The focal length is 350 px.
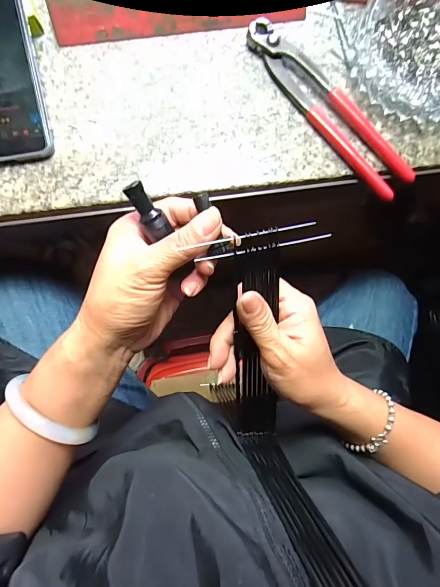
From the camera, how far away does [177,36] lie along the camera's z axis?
12.99 inches

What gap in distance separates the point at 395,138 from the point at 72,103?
295 millimetres

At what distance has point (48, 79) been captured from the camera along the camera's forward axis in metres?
0.32

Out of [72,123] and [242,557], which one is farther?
[72,123]

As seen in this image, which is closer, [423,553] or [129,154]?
[423,553]

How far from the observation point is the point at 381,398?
0.919ft

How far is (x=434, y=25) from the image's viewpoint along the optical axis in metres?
0.33

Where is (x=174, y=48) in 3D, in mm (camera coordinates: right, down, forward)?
(-42, -229, 327)

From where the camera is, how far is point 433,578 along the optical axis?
0.588ft

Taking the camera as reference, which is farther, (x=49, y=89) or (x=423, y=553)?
(x=49, y=89)

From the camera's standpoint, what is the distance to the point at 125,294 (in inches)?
8.21

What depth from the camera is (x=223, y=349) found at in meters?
0.26

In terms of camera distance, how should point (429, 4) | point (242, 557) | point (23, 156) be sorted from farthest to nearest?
1. point (429, 4)
2. point (23, 156)
3. point (242, 557)

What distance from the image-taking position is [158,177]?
310 millimetres

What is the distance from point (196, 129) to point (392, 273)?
3.018ft

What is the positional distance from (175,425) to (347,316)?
0.29 meters

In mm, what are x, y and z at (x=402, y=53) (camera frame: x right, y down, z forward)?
(170, -223, 326)

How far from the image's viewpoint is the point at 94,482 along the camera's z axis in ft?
0.84

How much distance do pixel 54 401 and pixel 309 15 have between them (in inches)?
16.11

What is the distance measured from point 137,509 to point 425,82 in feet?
1.37

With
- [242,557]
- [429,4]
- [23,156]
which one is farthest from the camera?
[429,4]

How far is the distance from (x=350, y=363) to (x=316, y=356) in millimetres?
240

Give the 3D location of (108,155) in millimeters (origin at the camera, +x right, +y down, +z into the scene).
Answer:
(-98, -121, 308)
